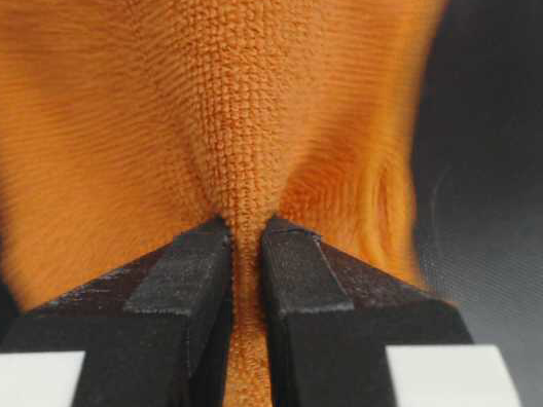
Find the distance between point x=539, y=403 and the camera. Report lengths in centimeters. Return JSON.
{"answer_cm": 20.5}
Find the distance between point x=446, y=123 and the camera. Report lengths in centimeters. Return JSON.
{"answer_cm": 19.0}
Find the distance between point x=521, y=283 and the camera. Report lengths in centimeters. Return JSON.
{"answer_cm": 19.8}
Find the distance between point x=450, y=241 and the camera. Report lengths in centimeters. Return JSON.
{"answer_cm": 19.6}
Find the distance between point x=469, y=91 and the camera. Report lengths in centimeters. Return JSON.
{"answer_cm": 18.8}
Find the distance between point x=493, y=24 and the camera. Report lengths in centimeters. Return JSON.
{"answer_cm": 18.4}
